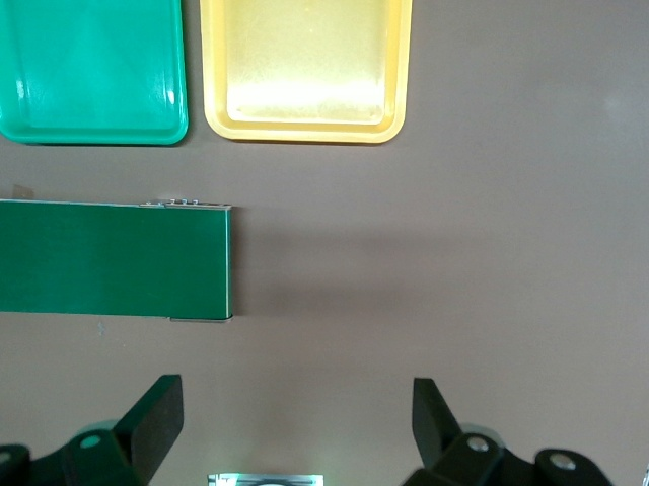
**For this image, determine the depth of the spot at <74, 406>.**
Estimated at 62.7 cm.

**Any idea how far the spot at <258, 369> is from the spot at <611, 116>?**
About 64.0 cm, straight-line.

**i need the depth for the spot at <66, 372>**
Depth: 61.4 cm.

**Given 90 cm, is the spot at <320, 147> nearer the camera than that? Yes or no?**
Yes.

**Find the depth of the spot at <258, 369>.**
61.9 cm from the camera.

